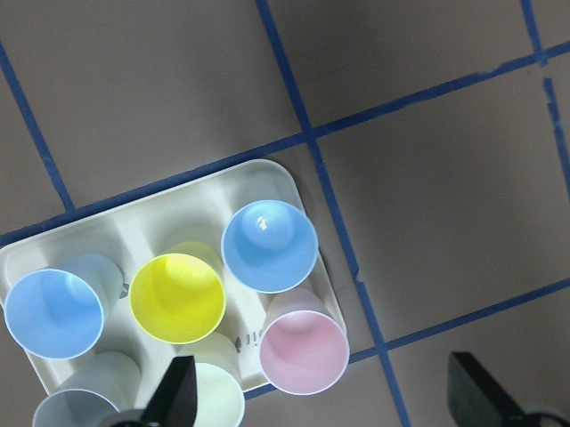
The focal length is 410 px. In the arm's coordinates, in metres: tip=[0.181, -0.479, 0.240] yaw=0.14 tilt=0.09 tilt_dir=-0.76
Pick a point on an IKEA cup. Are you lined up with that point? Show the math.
IKEA cup: at (58, 307)
Going straight down, the gripper lands at: (289, 242)
Error right in the image ≈ -0.191 m
Error up in the image ≈ -0.047 m
Image right, in the arm's axes = (cos(yaw), sin(yaw)) = (cos(0.14), sin(0.14)) = (0.990, 0.140)
Image up, in the arm's axes = (-sin(yaw), cos(yaw)) = (-0.140, 0.990)
Move = error right * image right + error up * image up = -0.191 * (0.990, 0.140) + (-0.047) * (-0.140, 0.990) = (-0.183, -0.073) m
Target = tip + move = (0.181, -0.479) + (-0.183, -0.073) = (-0.002, -0.552) m
Length of the move = sqrt((-0.183)^2 + (-0.073)^2) = 0.197 m
Lined up (within 0.02 m)? 0.197 >= 0.02, so no
